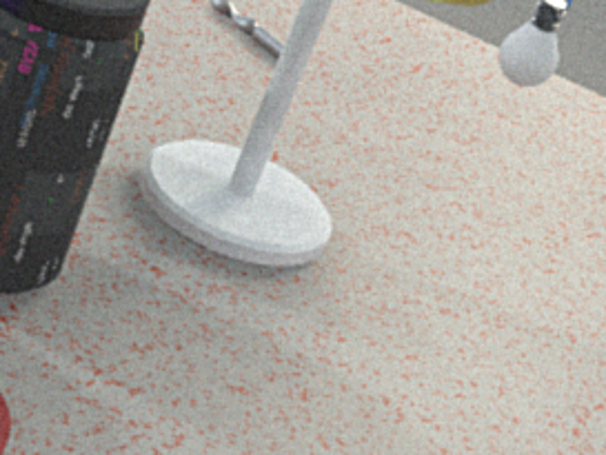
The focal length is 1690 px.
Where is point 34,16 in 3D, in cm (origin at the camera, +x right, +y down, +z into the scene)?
(-10.9, -8.6, 68.2)

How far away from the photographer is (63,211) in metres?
0.74

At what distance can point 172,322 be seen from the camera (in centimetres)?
78.5

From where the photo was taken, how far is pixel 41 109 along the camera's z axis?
0.70 m

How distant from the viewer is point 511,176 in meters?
1.08

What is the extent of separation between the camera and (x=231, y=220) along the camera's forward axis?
86.3 centimetres

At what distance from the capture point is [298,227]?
0.88m

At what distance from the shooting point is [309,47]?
0.85 metres

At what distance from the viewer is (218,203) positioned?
0.87 meters

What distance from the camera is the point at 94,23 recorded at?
0.69 m
